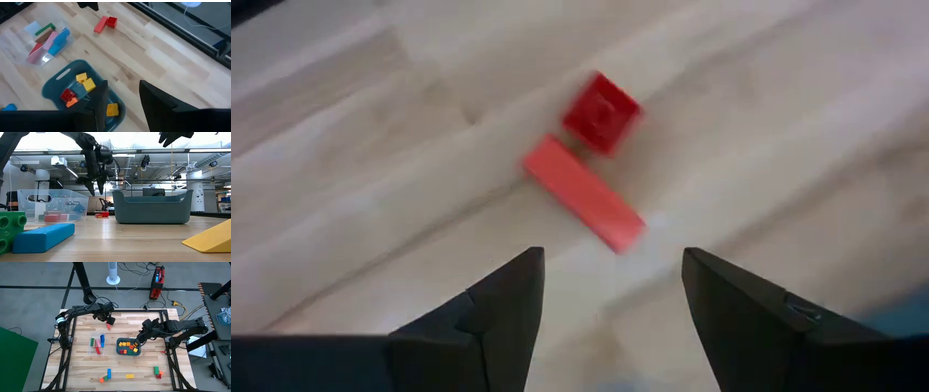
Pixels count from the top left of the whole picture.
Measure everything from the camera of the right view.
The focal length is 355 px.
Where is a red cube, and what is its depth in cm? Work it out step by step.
Location: (601, 111)
Opposite edges: (582, 141), (621, 90)
Apparent size = sqrt((621 - 582)^2 + (141 - 90)^2) = 64 px
Real size ≈ 3.2 cm
Distance from the camera = focal length * real size / apparent size = 355 * 3.2 / 64 = 17.8 cm
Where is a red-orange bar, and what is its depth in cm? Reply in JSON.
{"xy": [582, 193], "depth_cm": 19.1}
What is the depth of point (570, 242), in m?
0.210
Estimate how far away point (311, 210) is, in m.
0.192
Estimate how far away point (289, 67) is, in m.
0.180
